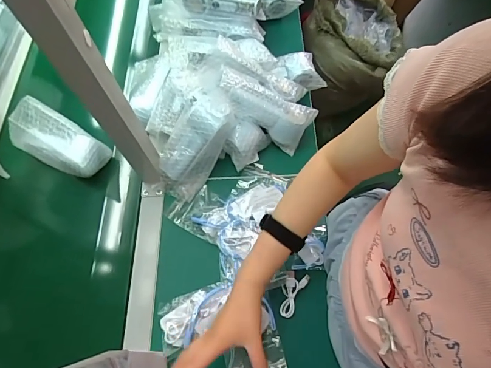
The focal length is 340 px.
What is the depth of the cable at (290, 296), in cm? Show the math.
Endpoints: (305, 275), (285, 318)
True size ≈ 7.9 cm
Size in pixels = √((305 - 285)² + (318 - 275)²) = 47 px
Depth = focal length · true size / size in pixels = 340 · 7.9 / 47 = 57.1 cm
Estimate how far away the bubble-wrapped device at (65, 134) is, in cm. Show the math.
Endpoints: (11, 113), (101, 168)
True size ≈ 20.1 cm
Size in pixels = √((101 - 11)² + (168 - 113)²) = 105 px
Depth = focal length · true size / size in pixels = 340 · 20.1 / 105 = 65.1 cm
